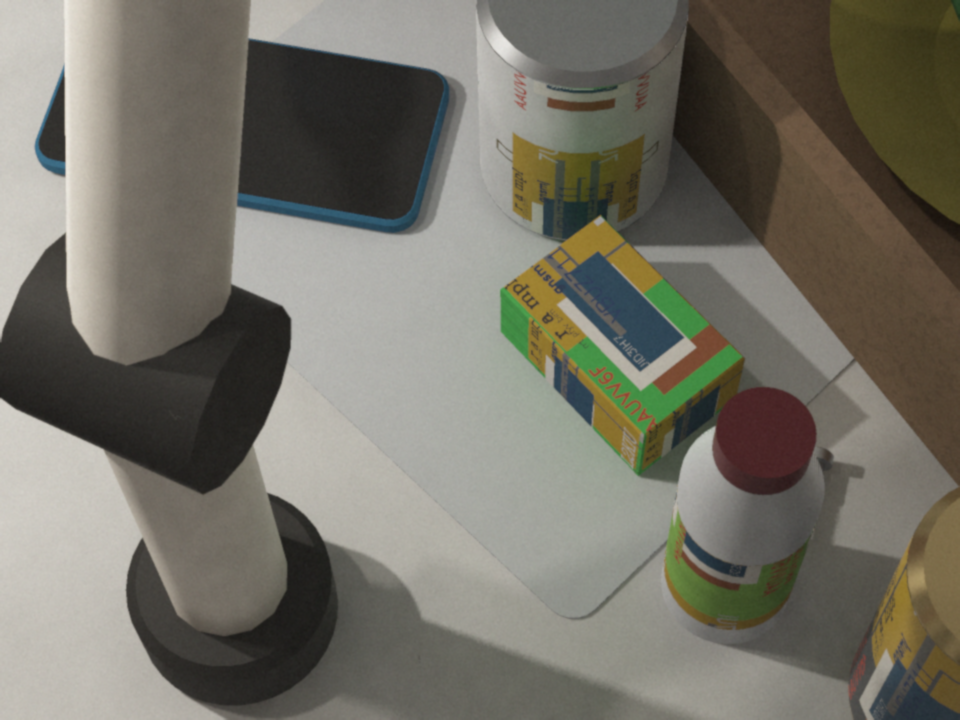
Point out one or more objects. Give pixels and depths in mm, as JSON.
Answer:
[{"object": "bottle", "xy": [743, 517], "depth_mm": 602}]

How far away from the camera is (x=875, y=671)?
2.066 feet

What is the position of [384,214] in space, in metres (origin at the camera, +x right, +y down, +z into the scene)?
(-0.037, -0.056, 0.761)

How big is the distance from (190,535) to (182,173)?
0.157m

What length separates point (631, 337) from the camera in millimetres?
705

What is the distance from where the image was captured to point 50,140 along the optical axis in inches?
30.66

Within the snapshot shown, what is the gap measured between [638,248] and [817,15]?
0.133 metres

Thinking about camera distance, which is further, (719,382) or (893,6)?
(893,6)

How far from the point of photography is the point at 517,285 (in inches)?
28.17

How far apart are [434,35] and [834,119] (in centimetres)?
16.6

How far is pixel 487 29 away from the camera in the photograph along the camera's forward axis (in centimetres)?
67.8

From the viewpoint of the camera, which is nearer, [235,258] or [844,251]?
[844,251]

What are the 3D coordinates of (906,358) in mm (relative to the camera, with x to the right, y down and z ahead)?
(152, -1, 699)

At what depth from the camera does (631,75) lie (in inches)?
26.36

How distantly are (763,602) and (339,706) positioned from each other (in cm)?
15.1

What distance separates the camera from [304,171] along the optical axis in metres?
0.770

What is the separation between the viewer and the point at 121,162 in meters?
0.450

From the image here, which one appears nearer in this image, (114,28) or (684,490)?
(114,28)
